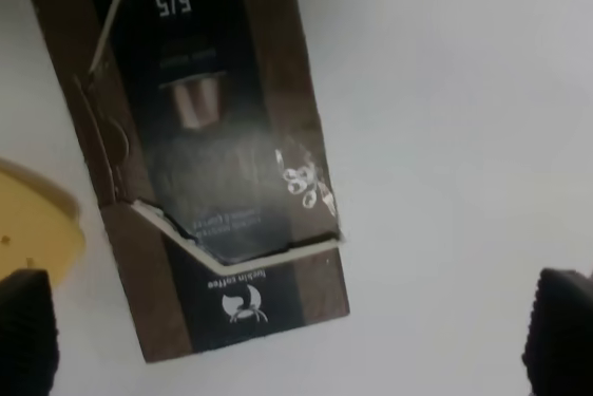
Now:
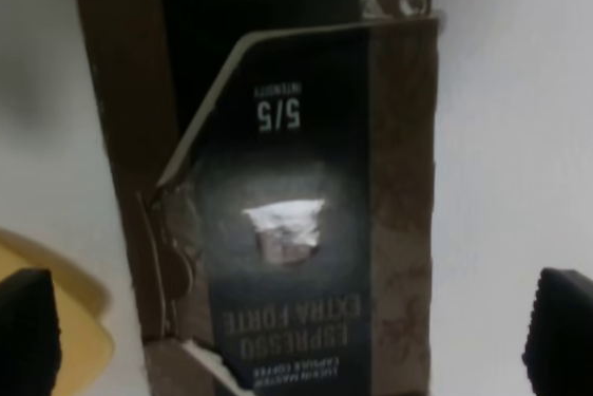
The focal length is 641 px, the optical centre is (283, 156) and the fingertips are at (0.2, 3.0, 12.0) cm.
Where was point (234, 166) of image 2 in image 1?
[146, 48]
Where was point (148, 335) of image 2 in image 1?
[103, 202]
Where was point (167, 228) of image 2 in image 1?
[102, 104]
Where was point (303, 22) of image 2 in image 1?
out of view
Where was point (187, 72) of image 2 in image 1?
out of view
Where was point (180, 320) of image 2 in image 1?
[126, 183]
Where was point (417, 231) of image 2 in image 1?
[301, 92]
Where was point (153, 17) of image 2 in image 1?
out of view
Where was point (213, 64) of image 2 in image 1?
out of view
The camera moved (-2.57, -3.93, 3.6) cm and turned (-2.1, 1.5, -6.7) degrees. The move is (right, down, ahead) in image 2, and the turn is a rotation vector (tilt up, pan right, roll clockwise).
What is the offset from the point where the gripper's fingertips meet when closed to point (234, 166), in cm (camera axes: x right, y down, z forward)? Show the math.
Match in image 1: (146, 48)
Lens distortion: small
Without the rotation = (146, 48) rotated by (2.1, -1.5, 6.7) degrees = (142, 7)
Parallax in y = 7 - 166 = -159 px
Pixels from centre = 7 - 156 = -149 px
Depth = (focal length × move down - pixels from centre × move ahead) / parallax = (641 × (-3.93) - (-149) × 3.6) / (-159) = (-2519.13 - (-536.4)) / (-159) = -1982.73 / (-159) = 12.5 cm
Right of the camera = (x - centre x) × depth / focal length = (234 - 283) × 12.5 / 641 = -1.0 cm
Down from the camera = (y - centre y) × depth / focal length = (166 - 156) × 12.5 / 641 = 0.2 cm
From the fingertips = (right, down, depth) - fingertips = (-1.0, 0.2, 12.5) - (0.2, 3.0, 12.0) = (-1.2, -2.8, 0.5) cm
Would closing now pinch that exact spot? no
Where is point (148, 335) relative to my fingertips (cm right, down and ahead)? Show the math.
Match in image 1: (103, 202)
Lens distortion: small
Without the rotation = (103, 202) rotated by (2.1, -1.5, 6.7) degrees = (82, 156)
Parallax in y = 156 - 335 = -179 px
Pixels from centre = 156 - 156 = 0 px
Depth = (focal length × move down - pixels from centre × move ahead) / parallax = (641 × (-3.93) - 0 × 3.6) / (-179) = (-2519.13 - 0) / (-179) = -2519.13 / (-179) = 14.1 cm
Right of the camera = (x - centre x) × depth / focal length = (148 - 283) × 14.1 / 641 = -3.0 cm
Down from the camera = (y - centre y) × depth / focal length = (335 - 156) × 14.1 / 641 = 3.9 cm
From the fingertips = (right, down, depth) - fingertips = (-3.0, 3.9, 14.1) - (0.2, 3.0, 12.0) = (-3.2, 0.9, 2.1) cm
Would closing now pinch that exact spot? no
